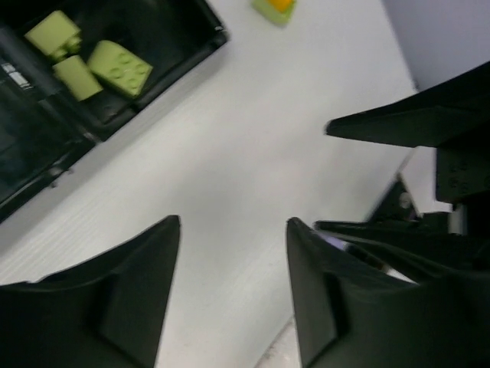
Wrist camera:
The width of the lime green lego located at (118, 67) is 3.3 centimeters.
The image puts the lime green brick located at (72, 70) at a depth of 23.6 centimeters.
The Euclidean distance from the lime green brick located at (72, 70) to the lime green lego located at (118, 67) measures 4.0 centimeters.
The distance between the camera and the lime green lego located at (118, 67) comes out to 26.3 centimeters.
